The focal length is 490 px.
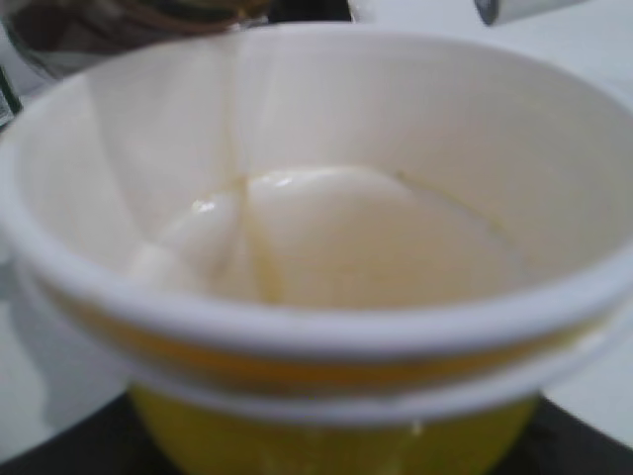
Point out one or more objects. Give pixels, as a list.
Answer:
- yellow cup (326,328)

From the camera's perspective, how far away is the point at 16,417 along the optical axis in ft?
0.550

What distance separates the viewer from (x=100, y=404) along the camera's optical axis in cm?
16.8

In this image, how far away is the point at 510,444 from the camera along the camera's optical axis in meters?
0.070

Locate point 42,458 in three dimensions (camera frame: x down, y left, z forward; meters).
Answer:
(0.031, 0.036, 0.064)

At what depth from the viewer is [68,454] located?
0.065 metres

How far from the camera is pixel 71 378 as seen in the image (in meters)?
0.177

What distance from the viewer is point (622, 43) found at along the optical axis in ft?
1.186

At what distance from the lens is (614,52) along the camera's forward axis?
34.9cm

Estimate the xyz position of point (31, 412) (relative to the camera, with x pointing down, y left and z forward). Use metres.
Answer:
(0.065, 0.098, 0.168)

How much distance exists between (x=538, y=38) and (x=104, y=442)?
1.356ft

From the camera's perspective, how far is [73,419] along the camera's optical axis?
0.538 feet
